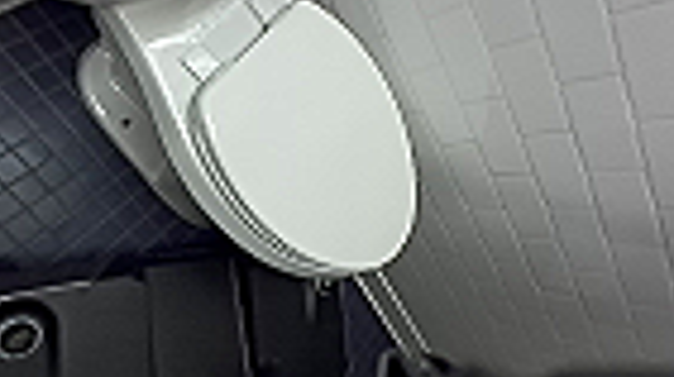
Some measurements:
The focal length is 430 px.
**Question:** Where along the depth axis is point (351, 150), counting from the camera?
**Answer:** 70.6 cm

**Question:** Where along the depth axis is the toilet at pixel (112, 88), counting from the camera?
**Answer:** 88.9 cm

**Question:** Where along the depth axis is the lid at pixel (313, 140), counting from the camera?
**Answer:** 65.2 cm

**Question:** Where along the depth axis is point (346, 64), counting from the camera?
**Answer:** 69.4 cm

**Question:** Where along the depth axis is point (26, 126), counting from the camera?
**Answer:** 80.2 cm

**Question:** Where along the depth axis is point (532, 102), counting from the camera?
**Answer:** 64.1 cm

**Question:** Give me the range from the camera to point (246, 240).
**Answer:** 64.7 cm

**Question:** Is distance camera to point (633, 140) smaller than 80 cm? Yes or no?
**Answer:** yes

